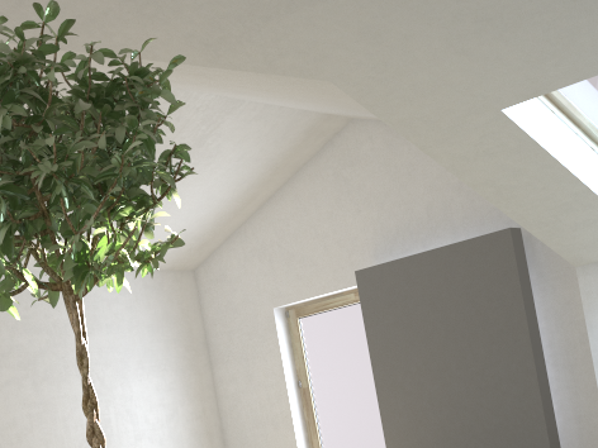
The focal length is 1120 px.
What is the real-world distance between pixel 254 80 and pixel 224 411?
18.2 ft

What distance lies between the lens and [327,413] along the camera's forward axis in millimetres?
11189

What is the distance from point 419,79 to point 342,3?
2.49ft

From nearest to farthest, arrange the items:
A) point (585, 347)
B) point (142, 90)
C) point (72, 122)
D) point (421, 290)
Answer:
1. point (72, 122)
2. point (142, 90)
3. point (585, 347)
4. point (421, 290)

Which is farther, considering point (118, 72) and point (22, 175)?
point (118, 72)

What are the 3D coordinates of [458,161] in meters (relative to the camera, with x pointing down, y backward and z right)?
(-0.37, -7.09, 0.97)

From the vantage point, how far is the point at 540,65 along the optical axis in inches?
243

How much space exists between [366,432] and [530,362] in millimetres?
2220

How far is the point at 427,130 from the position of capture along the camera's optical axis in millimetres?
6805

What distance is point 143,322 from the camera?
37.1ft

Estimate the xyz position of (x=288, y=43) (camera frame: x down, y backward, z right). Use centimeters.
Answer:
(-93, -613, -6)

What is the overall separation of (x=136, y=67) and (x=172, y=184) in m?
0.33

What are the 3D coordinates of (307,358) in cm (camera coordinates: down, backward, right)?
(136, -1137, 9)

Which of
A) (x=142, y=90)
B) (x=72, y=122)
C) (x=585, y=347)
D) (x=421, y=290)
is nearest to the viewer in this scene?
(x=72, y=122)

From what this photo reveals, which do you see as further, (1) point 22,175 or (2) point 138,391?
(2) point 138,391

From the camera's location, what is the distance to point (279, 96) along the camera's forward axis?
28.1ft

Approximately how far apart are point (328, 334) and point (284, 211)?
1299 millimetres

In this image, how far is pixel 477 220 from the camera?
9998 millimetres

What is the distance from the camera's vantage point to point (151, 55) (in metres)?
6.29

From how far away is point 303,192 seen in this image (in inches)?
441

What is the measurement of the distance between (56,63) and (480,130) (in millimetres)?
4518

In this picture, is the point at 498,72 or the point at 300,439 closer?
the point at 498,72

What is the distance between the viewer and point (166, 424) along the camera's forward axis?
11.2 metres
